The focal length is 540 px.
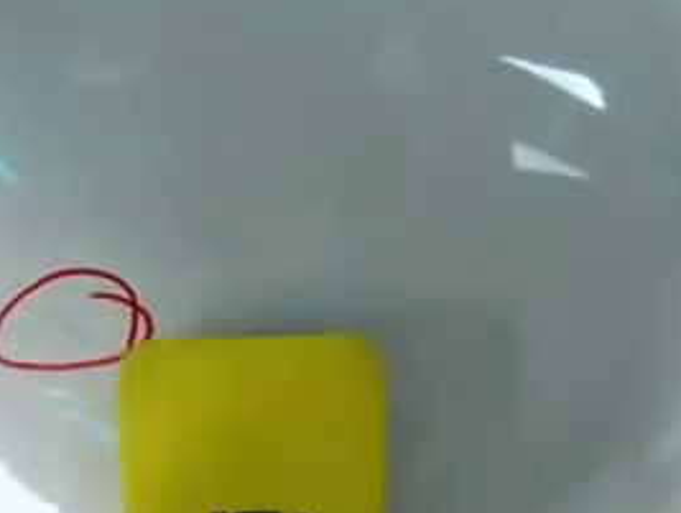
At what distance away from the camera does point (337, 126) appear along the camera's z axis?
0.436 feet

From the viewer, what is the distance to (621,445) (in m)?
0.130

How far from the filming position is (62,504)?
0.104 meters

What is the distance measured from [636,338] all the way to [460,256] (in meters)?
0.060

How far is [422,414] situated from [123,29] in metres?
0.127

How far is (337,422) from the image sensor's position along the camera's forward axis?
85mm

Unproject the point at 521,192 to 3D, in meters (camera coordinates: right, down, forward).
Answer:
(0.048, -0.018, 0.138)

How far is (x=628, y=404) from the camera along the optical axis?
133 millimetres

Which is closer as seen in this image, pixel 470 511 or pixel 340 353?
pixel 340 353

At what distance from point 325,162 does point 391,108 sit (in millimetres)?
24

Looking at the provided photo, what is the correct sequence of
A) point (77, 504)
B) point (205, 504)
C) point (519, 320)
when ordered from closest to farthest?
point (205, 504), point (77, 504), point (519, 320)

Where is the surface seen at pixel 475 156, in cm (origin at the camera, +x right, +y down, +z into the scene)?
(3.6, -2.7, 13.8)

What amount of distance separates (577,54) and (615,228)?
56 millimetres

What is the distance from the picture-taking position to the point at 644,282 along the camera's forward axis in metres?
0.140

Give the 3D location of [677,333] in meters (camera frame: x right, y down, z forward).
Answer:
(0.103, 0.018, 0.140)

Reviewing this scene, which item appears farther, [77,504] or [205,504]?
[77,504]

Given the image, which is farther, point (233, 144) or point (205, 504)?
point (233, 144)

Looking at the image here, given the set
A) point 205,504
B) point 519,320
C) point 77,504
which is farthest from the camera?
point 519,320

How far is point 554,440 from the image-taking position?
0.127 metres

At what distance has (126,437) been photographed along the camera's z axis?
0.262ft

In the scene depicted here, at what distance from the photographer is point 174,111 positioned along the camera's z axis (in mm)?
127

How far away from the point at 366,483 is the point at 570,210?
0.096 m

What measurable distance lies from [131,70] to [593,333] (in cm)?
14.0
